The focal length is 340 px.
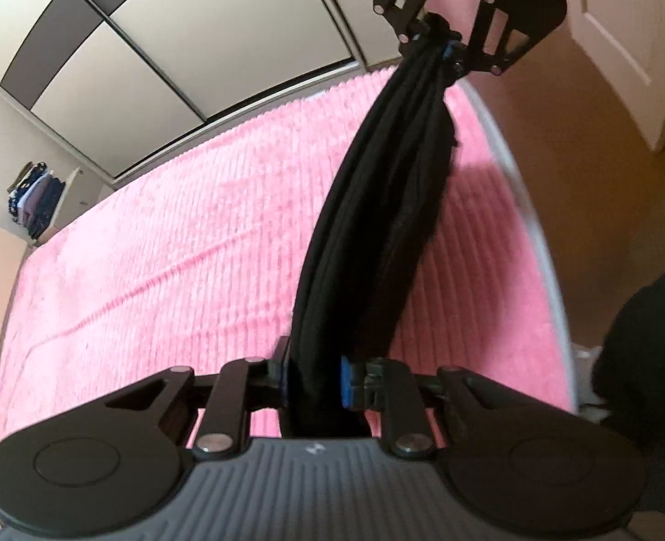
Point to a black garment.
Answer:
(381, 210)

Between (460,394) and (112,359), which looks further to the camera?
(112,359)

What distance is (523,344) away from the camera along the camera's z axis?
0.975 ft

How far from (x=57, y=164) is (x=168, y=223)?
1.66 metres

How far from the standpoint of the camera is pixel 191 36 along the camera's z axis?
1127 millimetres

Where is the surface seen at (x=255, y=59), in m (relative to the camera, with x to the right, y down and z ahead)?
(-0.336, -0.952, 1.300)

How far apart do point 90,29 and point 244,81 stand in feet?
2.67

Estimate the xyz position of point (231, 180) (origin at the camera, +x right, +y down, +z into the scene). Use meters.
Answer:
(-0.186, -0.167, 0.602)

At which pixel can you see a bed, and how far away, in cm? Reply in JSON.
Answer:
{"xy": [184, 255], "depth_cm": 57.1}

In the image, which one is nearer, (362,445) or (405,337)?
(362,445)

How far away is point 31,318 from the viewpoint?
830 mm

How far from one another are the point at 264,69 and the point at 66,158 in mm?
1292

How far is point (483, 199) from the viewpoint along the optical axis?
37.8 centimetres

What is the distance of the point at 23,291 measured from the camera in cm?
98.3

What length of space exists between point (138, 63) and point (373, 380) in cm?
170.1

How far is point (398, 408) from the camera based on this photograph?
0.08m

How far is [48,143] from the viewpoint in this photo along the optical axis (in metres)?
1.35

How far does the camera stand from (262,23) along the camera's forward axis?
1143 mm
